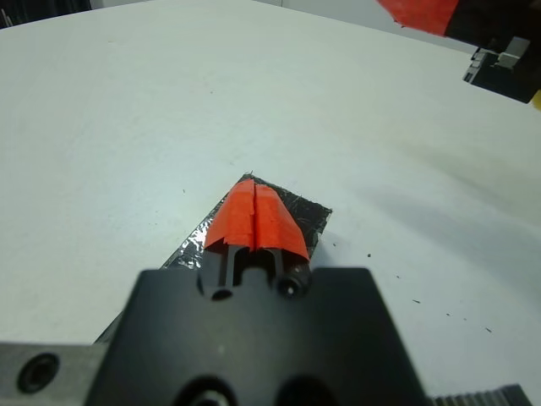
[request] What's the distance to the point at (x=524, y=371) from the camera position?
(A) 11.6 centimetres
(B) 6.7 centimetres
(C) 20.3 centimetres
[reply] A
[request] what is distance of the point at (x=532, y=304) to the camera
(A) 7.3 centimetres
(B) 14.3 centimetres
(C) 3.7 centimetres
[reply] B
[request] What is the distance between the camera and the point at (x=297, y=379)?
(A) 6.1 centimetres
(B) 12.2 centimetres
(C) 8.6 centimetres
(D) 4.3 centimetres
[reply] D
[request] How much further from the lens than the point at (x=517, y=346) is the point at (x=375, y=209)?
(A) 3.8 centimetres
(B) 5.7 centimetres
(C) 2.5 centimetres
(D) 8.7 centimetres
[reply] B
